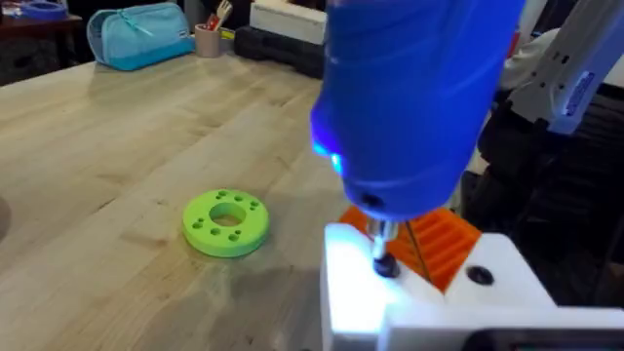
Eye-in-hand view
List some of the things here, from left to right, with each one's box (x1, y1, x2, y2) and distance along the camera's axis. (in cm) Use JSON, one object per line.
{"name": "light blue pencil case", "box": [87, 3, 195, 70], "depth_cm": 66.2}
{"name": "green round disc", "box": [182, 189, 269, 257], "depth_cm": 38.4}
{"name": "white box", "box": [250, 0, 327, 45], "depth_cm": 81.4}

